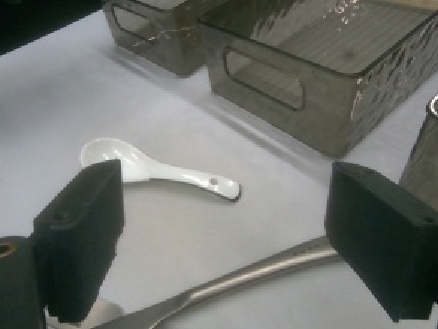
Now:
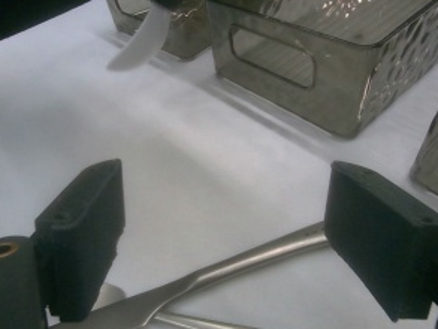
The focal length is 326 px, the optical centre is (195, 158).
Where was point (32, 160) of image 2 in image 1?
[34, 177]
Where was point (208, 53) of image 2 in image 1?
[204, 70]
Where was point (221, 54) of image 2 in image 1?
[216, 73]
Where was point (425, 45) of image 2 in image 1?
[410, 68]
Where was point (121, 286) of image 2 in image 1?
[119, 302]
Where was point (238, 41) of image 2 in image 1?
[231, 60]
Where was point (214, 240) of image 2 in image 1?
[208, 257]
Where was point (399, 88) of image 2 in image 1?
[387, 108]
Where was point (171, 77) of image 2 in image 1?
[168, 93]
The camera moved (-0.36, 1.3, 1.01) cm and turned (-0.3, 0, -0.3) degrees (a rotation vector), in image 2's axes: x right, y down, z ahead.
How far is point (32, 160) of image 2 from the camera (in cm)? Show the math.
Same point in image 1: (34, 177)
Lens distortion: small
With the camera's turn undone = (34, 177) rotated by (0.3, 0, 0.3) degrees = (34, 174)
Shift in y = 174 − 160 = 14 px
Pixels from centre = 174 − 158 = 16 px
Depth = (focal length × move down − pixels from centre × move ahead) ÷ shift = (326 × 1.3 − 16 × 1.01) ÷ 14 = (423.8 − 16.16) ÷ 14 = 407.64 ÷ 14 = 29.1 cm
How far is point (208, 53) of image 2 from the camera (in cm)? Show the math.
Same point in image 1: (204, 70)
Lens distortion: small
With the camera's turn undone = (204, 70) rotated by (0.3, 0, 0.3) degrees = (204, 68)
Shift in y = 68 − 53 = 15 px
Pixels from centre = 68 − 158 = -90 px
Depth = (focal length × move down − pixels from centre × move ahead) ÷ shift = (326 × 1.3 − (-90) × 1.01) ÷ 15 = (423.8 − (-90.9)) ÷ 15 = 514.7 ÷ 15 = 34.3 cm
